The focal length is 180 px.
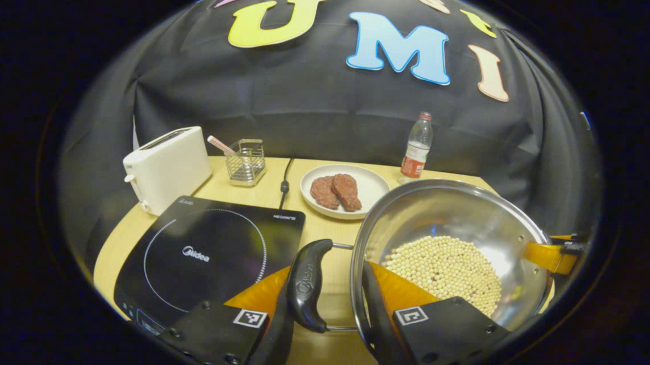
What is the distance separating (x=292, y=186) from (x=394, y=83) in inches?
19.27

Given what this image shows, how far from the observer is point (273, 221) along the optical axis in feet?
0.884

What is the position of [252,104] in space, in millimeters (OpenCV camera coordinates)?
(-243, -298, 517)

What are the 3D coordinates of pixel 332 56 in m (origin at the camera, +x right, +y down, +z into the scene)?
(0.023, -0.452, 0.437)

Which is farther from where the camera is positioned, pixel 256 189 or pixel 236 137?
pixel 236 137

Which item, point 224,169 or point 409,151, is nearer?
point 409,151

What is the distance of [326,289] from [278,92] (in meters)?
0.598

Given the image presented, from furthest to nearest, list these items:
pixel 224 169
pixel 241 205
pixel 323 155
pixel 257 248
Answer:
pixel 323 155, pixel 224 169, pixel 241 205, pixel 257 248

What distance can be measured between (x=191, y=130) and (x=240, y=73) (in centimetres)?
27.7

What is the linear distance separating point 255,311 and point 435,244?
0.238 metres

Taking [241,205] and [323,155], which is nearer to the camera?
[241,205]

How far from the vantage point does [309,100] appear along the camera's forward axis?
0.520 m

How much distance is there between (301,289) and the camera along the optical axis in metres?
0.093

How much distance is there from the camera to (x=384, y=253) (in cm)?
18.9

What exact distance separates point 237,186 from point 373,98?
50.8 cm

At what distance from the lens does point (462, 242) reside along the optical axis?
0.198m

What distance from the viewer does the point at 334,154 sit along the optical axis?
61.5 centimetres

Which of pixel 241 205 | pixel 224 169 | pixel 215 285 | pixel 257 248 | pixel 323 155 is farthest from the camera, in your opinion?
pixel 323 155

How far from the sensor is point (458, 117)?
0.492 m

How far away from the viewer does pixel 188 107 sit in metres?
0.482

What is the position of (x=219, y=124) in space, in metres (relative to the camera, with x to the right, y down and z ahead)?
(-0.378, -0.243, 0.542)

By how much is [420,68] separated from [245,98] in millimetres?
603

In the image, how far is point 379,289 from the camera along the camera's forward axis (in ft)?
0.302
